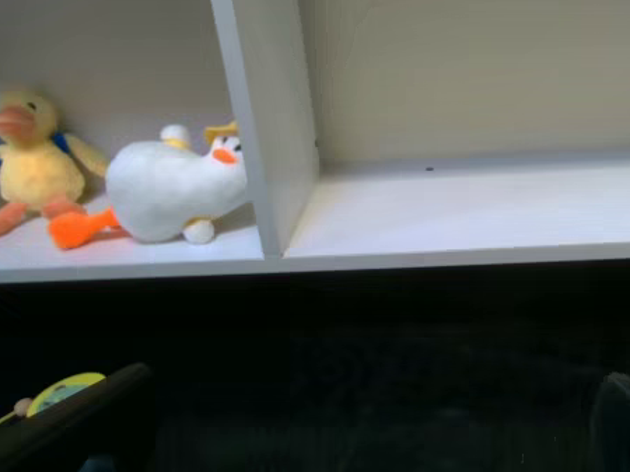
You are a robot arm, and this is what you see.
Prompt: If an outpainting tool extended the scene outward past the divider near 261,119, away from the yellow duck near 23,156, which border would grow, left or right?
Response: Right

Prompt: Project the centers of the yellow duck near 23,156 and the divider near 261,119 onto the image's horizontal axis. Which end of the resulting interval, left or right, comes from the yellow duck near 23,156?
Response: Left

